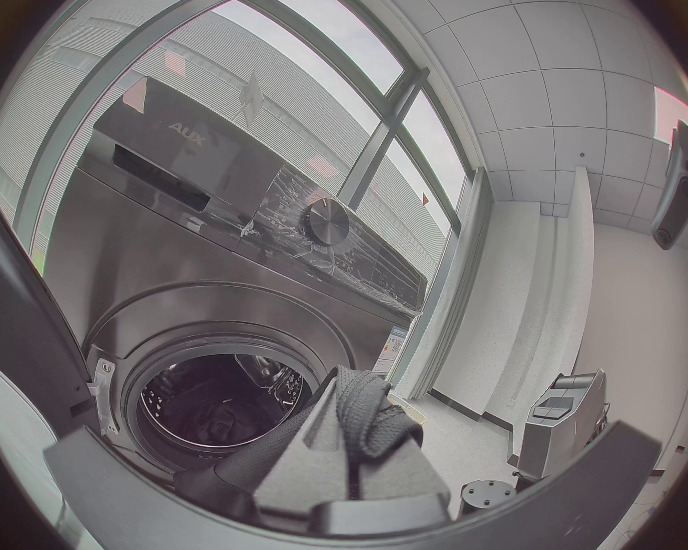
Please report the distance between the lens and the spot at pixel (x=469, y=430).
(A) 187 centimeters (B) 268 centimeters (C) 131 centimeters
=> (C)
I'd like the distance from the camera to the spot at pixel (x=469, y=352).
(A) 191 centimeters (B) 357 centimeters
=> (A)
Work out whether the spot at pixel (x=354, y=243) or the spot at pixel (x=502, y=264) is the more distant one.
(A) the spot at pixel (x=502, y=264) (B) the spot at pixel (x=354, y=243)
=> (A)
